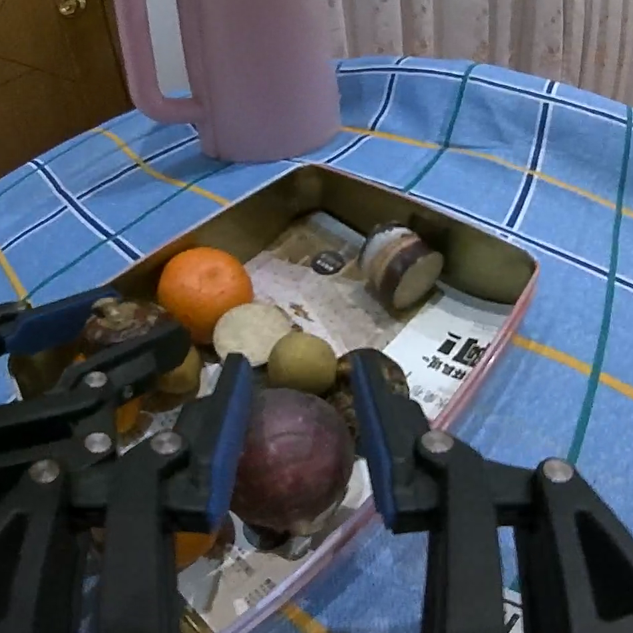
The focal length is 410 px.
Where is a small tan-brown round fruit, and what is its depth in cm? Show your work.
Location: (300, 359)
Opposite edges: (269, 356), (336, 368)
Apparent size = √((336 - 269)² + (368 - 356)²) = 68 px
Real size ≈ 2.4 cm
Depth = focal length · real size / apparent size = 410 · 2.4 / 68 = 14.5 cm
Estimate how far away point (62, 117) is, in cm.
84.5
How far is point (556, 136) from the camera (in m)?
0.271
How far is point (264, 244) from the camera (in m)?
0.248
